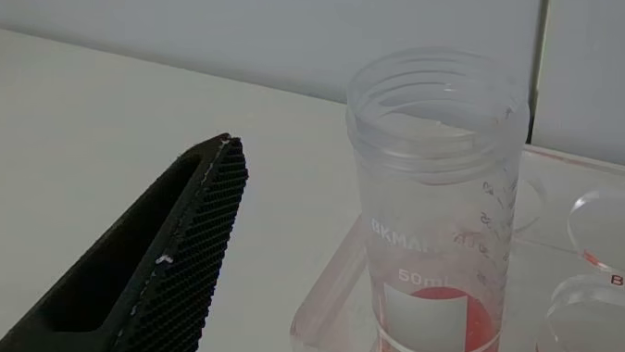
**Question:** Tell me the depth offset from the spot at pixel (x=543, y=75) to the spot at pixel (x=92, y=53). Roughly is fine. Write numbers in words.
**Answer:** Thirteen centimetres.

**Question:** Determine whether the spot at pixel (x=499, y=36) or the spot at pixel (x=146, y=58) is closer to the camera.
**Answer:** The spot at pixel (x=499, y=36).

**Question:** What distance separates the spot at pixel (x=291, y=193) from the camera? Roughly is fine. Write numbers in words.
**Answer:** Twenty-seven centimetres.

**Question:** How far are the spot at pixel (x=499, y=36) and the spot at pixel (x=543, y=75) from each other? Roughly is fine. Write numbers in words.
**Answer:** Three centimetres.

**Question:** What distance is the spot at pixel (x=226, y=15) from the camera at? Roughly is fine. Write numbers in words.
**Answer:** Thirty-three centimetres.

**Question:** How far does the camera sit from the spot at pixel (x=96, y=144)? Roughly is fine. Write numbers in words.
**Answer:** Thirty-one centimetres.

